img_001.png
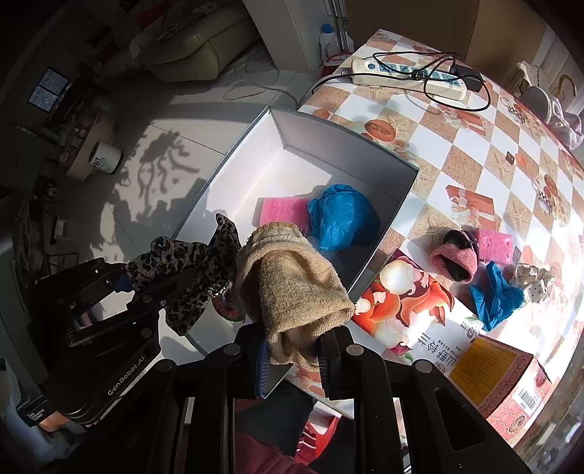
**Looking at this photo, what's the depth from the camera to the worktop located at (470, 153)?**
263 millimeters.

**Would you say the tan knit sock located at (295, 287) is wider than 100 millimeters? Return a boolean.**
False

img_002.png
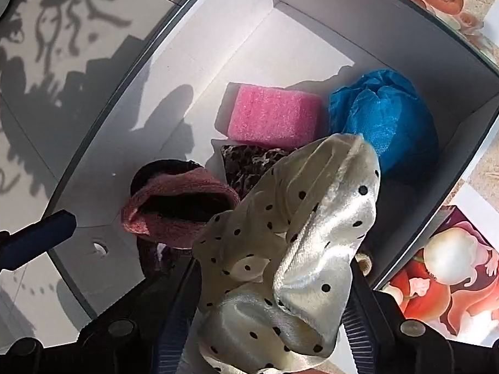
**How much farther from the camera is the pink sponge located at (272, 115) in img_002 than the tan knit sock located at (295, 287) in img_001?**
168 millimeters.

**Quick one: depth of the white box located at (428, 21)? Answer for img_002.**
174 millimeters.

